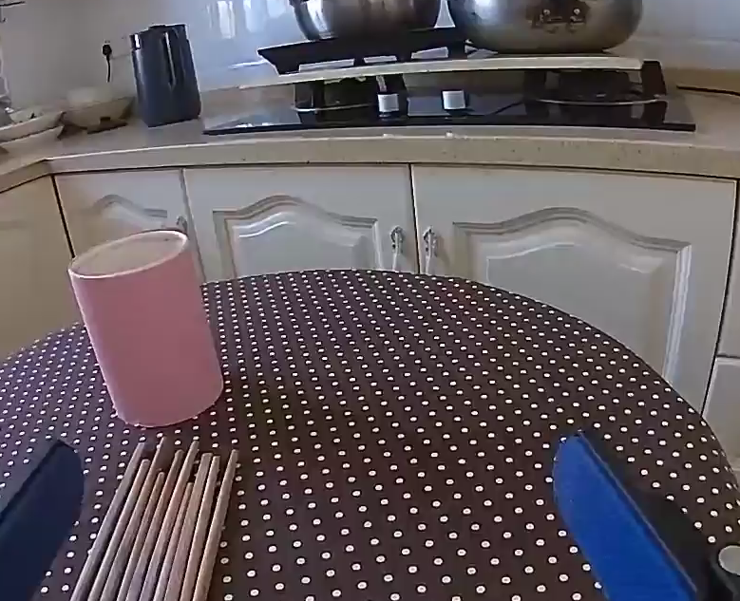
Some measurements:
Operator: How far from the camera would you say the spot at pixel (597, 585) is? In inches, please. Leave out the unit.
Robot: 8.6
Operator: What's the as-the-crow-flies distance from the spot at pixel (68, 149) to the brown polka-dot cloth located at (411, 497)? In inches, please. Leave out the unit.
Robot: 44.9
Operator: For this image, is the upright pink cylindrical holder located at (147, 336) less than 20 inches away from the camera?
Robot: yes
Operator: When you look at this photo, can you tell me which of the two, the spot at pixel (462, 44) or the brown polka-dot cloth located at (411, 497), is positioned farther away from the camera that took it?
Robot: spot at pixel (462, 44)
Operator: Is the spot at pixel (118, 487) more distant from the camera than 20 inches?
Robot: no
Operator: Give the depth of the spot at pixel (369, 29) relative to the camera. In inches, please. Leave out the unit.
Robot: 34.6
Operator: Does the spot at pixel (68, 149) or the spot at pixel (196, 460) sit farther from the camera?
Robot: spot at pixel (68, 149)
